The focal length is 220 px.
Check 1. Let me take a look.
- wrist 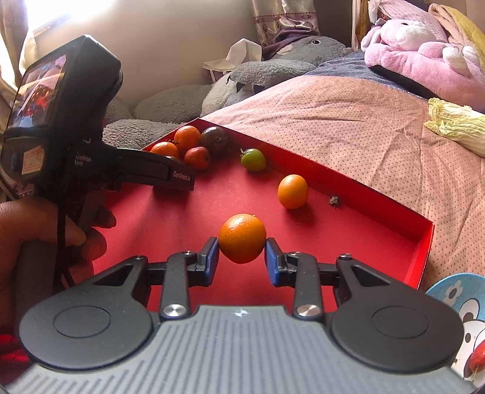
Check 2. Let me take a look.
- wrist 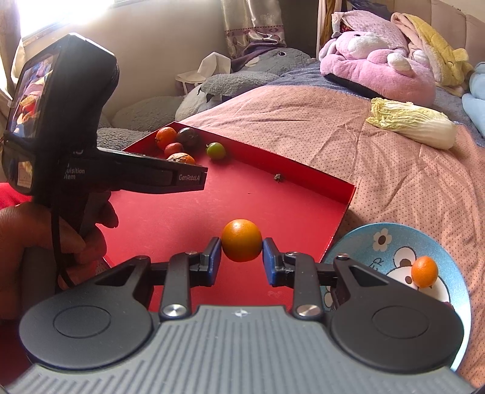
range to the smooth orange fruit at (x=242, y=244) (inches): 5.3
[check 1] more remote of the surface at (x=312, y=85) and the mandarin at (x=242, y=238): surface at (x=312, y=85)
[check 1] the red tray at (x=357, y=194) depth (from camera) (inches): 7.9
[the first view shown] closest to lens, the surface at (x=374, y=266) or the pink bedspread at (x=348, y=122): surface at (x=374, y=266)
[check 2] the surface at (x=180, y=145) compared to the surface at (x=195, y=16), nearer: surface at (x=180, y=145)
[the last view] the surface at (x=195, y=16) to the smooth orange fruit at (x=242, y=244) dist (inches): 60.7
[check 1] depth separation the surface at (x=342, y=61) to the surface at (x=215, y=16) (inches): 17.7
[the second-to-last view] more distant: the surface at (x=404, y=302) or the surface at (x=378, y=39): surface at (x=378, y=39)
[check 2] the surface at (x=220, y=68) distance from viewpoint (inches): 45.5
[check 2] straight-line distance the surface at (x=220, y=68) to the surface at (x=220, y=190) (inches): 43.7
